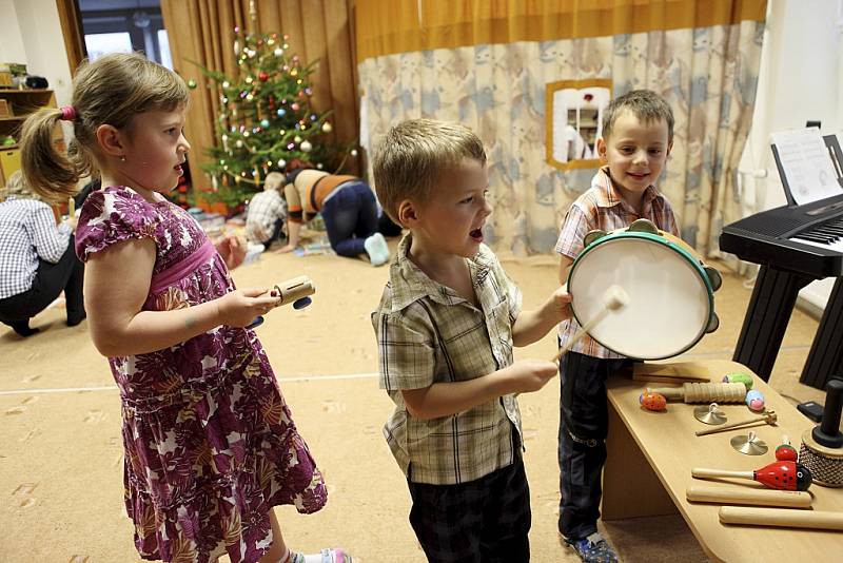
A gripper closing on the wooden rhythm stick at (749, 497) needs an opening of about 0.02 metres.
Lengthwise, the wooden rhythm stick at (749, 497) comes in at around 0.19 metres.
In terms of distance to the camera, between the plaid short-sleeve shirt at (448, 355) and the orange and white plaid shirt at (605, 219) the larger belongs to the orange and white plaid shirt.
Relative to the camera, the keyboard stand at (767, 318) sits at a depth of 2.16 metres.
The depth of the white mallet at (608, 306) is 1.30 metres.
